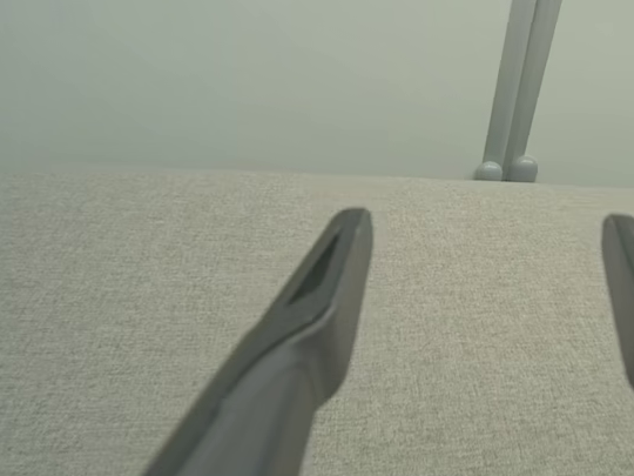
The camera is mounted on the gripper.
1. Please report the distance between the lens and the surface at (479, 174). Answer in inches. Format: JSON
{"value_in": 29.7}
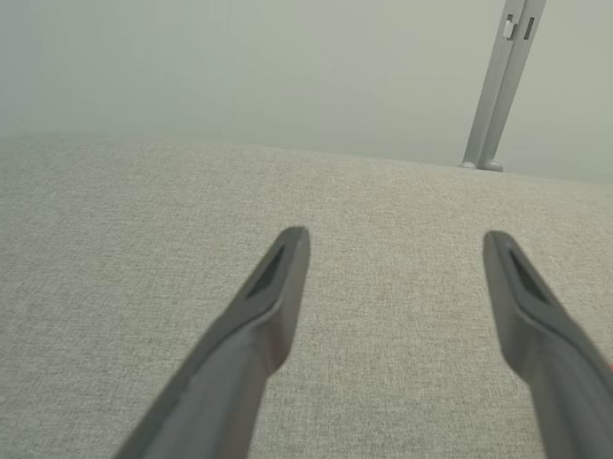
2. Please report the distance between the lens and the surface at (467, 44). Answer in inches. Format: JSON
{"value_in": 25.6}
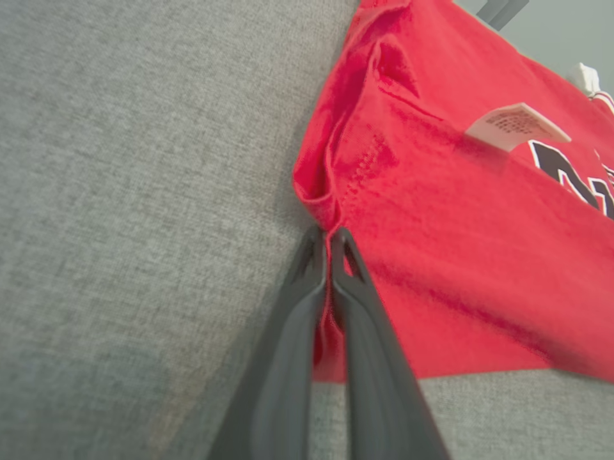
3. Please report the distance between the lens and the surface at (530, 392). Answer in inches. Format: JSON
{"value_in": 4.5}
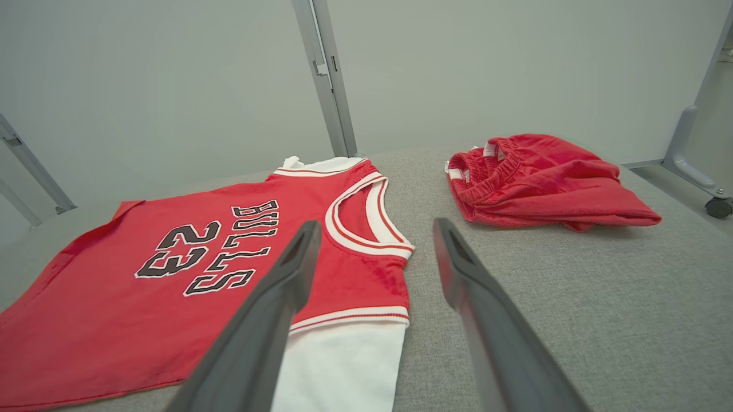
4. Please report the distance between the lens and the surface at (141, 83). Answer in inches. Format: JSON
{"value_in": 27.5}
